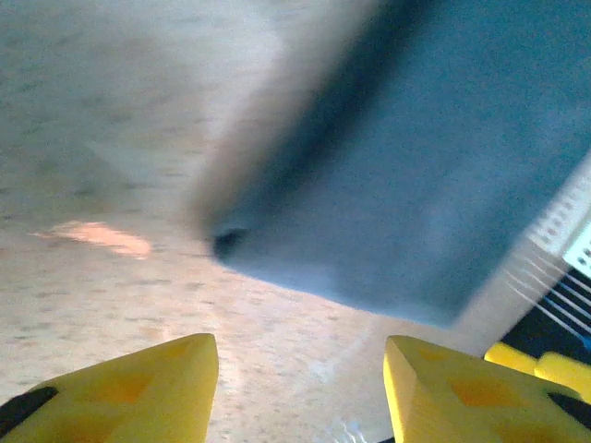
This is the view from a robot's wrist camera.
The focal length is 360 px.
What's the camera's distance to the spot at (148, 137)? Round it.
4 inches
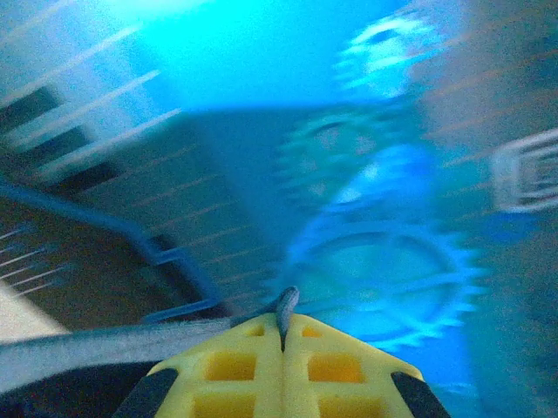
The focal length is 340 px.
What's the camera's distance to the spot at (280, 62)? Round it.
11 inches
